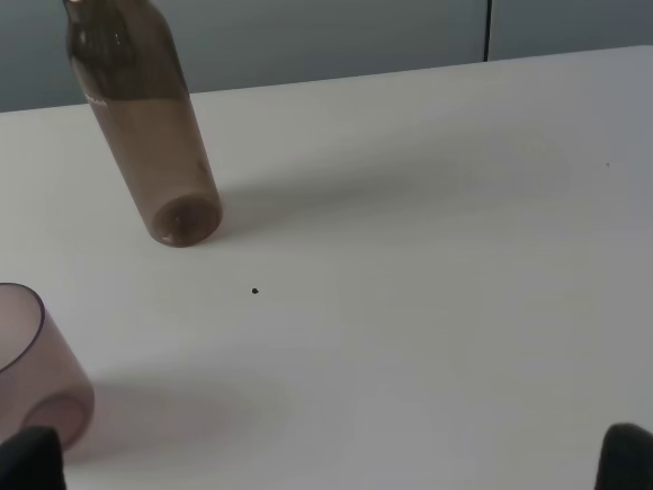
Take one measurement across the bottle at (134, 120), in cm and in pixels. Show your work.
Real span ≈ 6.0 cm
Opposite edges: (103, 131), (191, 101)
Span in the image = √((191 - 103)² + (131 - 101)²) = 93 px
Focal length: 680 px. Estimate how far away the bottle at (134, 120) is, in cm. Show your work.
Distance = focal length · real span / span in the image = 680 · 6.0 / 93 = 43.9 cm
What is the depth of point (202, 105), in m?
0.650
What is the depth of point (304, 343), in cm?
43.9
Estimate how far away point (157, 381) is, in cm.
43.0
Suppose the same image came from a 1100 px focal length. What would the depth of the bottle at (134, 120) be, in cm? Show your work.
Distance = focal length · real span / span in the image = 1100 · 6.0 / 93 = 71.0 cm
